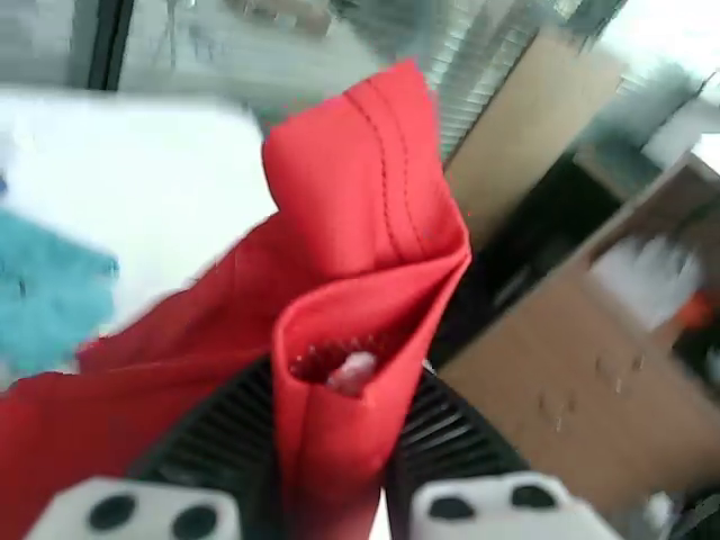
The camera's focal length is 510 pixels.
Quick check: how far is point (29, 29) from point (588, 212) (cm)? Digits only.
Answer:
155.6
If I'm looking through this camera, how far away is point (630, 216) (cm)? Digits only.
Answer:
111.2
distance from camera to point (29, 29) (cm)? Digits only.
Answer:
65.6
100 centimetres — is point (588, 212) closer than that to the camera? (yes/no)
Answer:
No.
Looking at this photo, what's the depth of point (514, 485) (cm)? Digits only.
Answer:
7.8
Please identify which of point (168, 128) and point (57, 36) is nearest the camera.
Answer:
point (168, 128)
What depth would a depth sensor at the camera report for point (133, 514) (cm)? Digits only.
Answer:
7.2
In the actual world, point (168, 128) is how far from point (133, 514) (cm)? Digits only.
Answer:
59.4
